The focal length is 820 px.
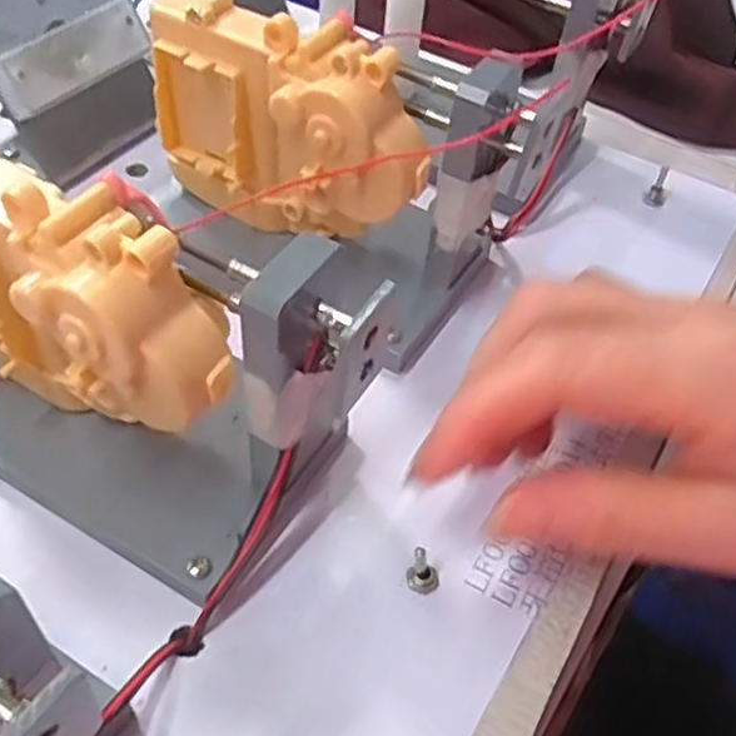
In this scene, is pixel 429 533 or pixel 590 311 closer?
pixel 590 311

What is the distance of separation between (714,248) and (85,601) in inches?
10.41

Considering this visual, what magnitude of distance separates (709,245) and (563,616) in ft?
0.589

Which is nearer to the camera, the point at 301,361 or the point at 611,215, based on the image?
the point at 301,361

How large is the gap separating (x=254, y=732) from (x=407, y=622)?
4.8 cm

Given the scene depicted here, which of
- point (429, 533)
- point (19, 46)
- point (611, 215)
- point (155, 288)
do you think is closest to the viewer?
point (155, 288)

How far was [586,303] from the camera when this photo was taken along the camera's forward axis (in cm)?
20.8

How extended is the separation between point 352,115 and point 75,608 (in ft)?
0.509

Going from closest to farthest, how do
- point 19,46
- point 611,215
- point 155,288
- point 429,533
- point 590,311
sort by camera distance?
point 155,288
point 590,311
point 429,533
point 19,46
point 611,215

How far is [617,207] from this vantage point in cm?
33.9

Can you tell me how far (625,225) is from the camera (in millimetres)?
331

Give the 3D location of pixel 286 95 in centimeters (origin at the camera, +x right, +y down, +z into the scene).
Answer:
(-2.4, -8.0, 24.1)

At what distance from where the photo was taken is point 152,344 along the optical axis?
0.184m

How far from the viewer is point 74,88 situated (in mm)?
306

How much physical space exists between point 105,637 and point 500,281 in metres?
0.181

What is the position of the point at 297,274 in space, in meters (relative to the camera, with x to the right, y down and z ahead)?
(-0.015, -0.020, 0.175)

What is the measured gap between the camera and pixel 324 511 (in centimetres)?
23.5

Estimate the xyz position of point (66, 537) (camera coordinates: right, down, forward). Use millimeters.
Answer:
(-83, 47, 223)

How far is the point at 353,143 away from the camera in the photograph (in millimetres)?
242

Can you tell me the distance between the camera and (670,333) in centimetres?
19.8

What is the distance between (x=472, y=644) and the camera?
0.212m

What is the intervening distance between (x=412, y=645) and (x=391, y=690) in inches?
0.52

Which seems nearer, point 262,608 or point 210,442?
point 262,608
